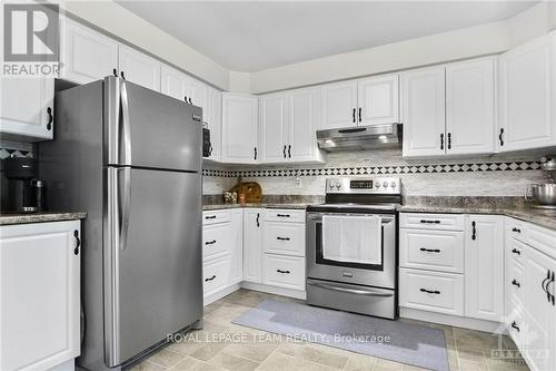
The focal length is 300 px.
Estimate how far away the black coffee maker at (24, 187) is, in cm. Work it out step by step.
Edges: (24, 156), (24, 213)
Actual size: about 34.9 cm
Apparent size = 213 - 156 = 57 px
Depth = focal length * actual size / apparent size = 300 * 34.9 / 57 = 183.7 cm
